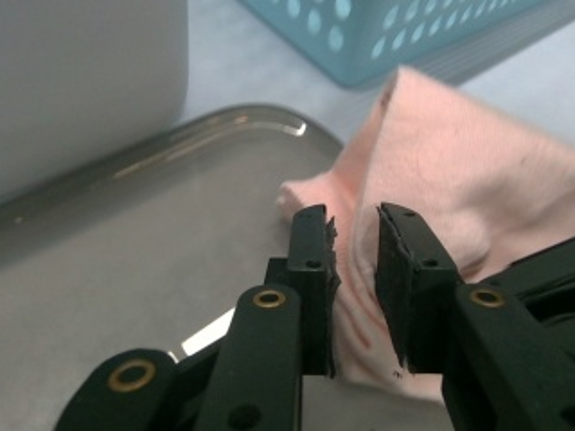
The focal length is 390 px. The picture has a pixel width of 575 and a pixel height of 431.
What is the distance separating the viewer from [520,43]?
0.807 feet

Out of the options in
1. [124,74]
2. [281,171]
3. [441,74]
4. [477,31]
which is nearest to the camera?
[124,74]

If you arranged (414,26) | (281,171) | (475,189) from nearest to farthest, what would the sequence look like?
(475,189) → (281,171) → (414,26)

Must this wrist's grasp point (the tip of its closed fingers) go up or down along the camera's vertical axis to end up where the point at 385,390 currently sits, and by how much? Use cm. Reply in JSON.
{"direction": "down", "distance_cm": 4.1}

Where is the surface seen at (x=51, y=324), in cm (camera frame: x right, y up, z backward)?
(-6.6, -3.1, -11.4)

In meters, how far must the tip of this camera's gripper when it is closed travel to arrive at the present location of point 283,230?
0.034

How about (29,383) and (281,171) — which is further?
(281,171)

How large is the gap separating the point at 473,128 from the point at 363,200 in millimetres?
34

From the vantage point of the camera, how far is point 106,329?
115 millimetres

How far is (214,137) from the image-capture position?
16.1 cm

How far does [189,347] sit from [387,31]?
154mm

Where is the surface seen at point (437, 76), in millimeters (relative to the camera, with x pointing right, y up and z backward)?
(84, 78, -212)

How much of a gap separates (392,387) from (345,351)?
1.7 centimetres

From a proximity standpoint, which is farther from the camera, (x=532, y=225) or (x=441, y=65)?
(x=441, y=65)

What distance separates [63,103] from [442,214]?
4.44 inches

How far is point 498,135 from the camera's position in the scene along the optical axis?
97 mm

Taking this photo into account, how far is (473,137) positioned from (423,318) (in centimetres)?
5.3

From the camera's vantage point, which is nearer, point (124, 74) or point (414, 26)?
point (124, 74)

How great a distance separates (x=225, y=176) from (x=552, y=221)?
0.110 m

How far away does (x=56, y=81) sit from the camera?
0.112 m

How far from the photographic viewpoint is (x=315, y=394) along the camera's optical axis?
0.107m

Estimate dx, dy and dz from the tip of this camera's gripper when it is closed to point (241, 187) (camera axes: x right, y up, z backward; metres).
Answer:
(-0.034, 0.018, -0.037)

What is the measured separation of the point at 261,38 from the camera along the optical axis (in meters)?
0.208

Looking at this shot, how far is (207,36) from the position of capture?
202 mm

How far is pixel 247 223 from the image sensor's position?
0.141 m

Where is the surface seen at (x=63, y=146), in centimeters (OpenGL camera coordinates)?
(-7.2, 2.2, -13.0)

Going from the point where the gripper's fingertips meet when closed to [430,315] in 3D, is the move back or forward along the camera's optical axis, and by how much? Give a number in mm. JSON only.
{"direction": "back", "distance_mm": 43}
